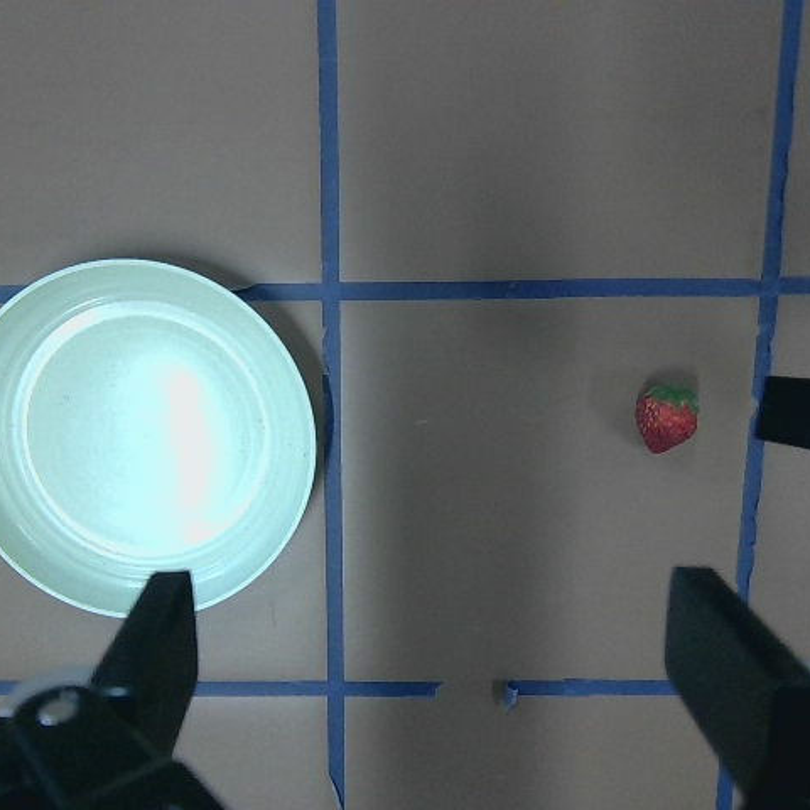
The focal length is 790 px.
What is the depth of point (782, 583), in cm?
45.6
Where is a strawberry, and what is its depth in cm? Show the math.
Position in the image: (665, 409)
Edge pixels: (667, 385), (667, 449)
Size in pixels = 449 − 385 = 64 px
True size ≈ 3.4 cm
Distance from the camera = focal length × true size ÷ size in pixels = 790 × 3.4 ÷ 64 = 42.0 cm
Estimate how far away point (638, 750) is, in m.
0.478
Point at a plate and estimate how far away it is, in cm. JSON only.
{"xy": [132, 422], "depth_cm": 44.0}
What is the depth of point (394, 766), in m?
0.483
